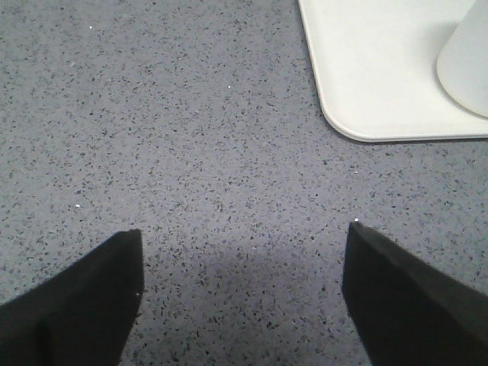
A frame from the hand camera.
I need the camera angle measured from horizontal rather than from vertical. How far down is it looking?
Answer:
About 64°
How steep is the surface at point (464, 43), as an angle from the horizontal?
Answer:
About 85°
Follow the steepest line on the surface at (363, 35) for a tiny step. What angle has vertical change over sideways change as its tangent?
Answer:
About 1°
